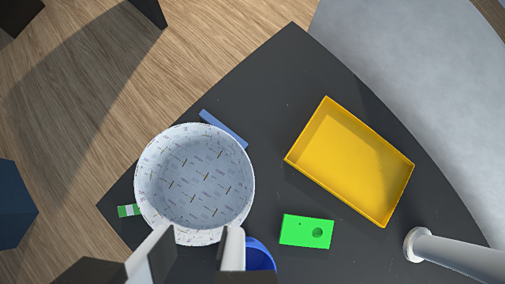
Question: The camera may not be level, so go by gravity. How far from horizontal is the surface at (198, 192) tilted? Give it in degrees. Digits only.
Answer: 0

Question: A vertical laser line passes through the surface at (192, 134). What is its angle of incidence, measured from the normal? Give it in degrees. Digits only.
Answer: 81

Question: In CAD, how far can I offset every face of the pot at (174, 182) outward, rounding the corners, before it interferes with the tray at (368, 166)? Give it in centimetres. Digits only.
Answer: 8.6

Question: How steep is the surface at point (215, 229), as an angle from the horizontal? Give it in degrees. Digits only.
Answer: 79

